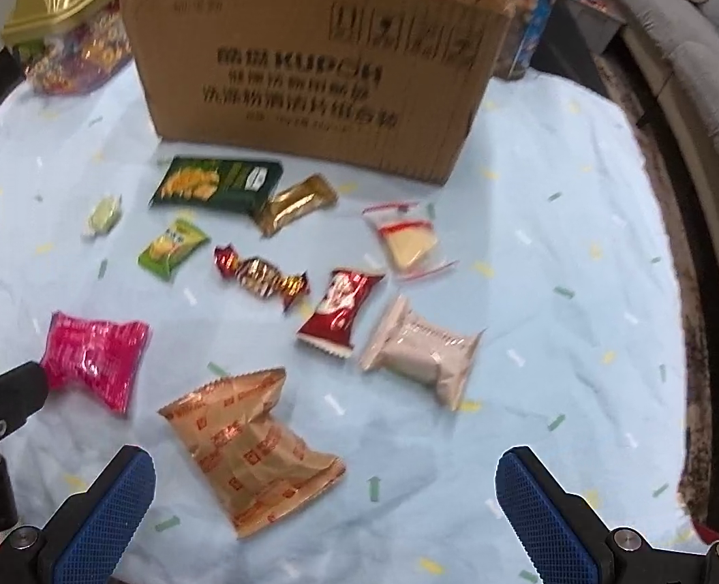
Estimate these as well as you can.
**Question:** Compute the norm of the vector from the surface at (225, 274) to the surface at (411, 27). In centimetres, please. Format: JSON
**Answer:** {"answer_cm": 18.0}

**Question:** the depth at the surface at (79, 555) (centimetres)? Format: JSON
**Answer:** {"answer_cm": 5.6}

**Question:** The surface at (520, 452) — depth (centimetres)? Format: JSON
**Answer:** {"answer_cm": 10.1}

